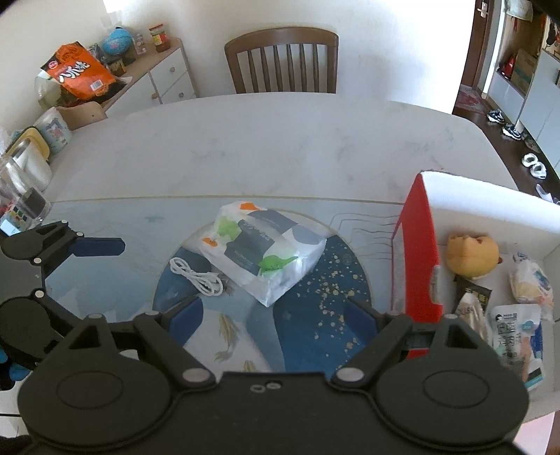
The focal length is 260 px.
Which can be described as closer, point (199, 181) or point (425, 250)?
point (425, 250)

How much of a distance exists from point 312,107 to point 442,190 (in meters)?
0.34

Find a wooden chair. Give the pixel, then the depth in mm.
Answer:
[281, 61], 921 mm

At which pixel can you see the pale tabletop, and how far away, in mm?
[265,147], 400 mm

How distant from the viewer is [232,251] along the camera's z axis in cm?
27.4

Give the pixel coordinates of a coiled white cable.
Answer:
[197,276]

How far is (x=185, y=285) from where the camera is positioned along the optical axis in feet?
0.94

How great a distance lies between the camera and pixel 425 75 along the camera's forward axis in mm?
855

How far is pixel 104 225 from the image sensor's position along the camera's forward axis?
1.169 feet

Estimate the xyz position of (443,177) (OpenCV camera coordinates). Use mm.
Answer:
(151, -54, 193)

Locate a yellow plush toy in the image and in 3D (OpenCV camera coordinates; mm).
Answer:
[472, 255], at (205, 18, 212)

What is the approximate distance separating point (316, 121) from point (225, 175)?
0.637 ft

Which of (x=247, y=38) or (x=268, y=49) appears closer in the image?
(x=247, y=38)

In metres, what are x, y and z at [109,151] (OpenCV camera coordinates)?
(-0.369, -0.194, 0.475)

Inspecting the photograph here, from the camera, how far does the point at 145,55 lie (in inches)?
34.91

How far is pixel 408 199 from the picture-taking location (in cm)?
22.5

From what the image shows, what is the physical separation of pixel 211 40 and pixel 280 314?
46.45 inches

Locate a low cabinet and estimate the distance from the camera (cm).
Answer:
(153, 77), 77.8 cm

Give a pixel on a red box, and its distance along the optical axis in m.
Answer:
(418, 252), 0.191 m

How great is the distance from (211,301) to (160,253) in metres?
0.10

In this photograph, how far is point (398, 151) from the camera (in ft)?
1.21

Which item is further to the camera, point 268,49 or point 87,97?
point 268,49

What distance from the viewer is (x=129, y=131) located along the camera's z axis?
1.663 feet
